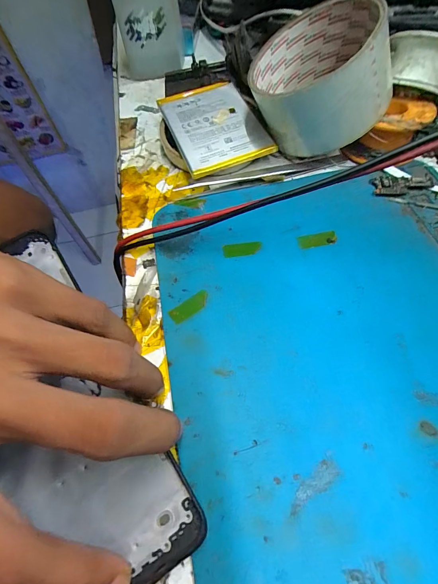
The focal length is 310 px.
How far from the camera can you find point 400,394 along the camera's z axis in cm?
14.0

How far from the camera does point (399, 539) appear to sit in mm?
113

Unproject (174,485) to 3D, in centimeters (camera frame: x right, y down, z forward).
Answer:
(-1.7, 7.4, 11.9)

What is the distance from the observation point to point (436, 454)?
0.13 meters

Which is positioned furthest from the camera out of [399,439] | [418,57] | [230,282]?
[418,57]

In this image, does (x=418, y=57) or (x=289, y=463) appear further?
(x=418, y=57)

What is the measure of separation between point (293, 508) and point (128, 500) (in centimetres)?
6.4

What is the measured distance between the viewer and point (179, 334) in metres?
0.16

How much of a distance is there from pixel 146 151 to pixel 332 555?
272 mm

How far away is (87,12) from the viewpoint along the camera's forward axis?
1.17m

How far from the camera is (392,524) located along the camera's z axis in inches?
4.55

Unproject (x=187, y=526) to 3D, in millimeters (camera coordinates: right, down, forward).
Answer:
(-12, 88, 115)

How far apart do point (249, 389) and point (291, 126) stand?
172 millimetres

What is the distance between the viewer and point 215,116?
0.757 ft

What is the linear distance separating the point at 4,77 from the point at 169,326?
1.51 meters

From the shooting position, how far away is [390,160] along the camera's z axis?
0.14 meters

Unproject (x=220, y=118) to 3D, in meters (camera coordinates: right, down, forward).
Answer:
(0.001, -0.128, 0.230)

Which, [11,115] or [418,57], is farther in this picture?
[11,115]

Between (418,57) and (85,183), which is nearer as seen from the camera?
(418,57)

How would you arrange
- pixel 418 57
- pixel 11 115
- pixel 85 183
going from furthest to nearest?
pixel 85 183
pixel 11 115
pixel 418 57

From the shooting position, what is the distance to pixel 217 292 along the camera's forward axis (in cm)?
17.5

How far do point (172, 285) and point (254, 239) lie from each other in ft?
0.19

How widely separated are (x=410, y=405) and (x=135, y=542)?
0.12 metres
